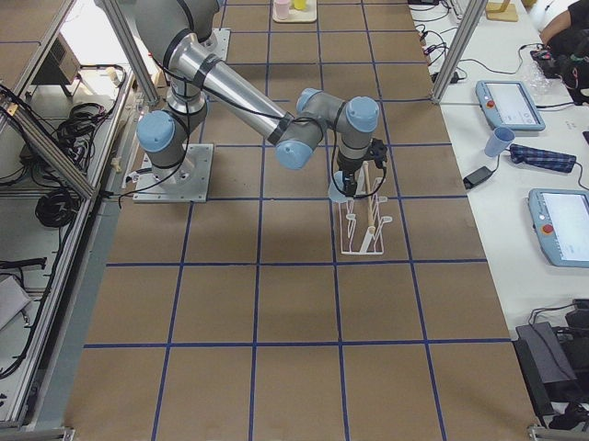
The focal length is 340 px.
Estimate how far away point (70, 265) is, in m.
1.78
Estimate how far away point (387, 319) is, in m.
0.98
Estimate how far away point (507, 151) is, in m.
1.35
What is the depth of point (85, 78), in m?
2.46
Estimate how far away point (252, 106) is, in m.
0.72
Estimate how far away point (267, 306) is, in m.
1.00
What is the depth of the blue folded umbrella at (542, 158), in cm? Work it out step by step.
Opposite edges: (509, 152), (574, 165)
True size ≈ 24.4 cm
Size in pixels = √((574 − 509)² + (165 − 152)²) = 66 px
Distance from the camera = focal length × true size / size in pixels = 340 × 24.4 / 66 = 125.7 cm
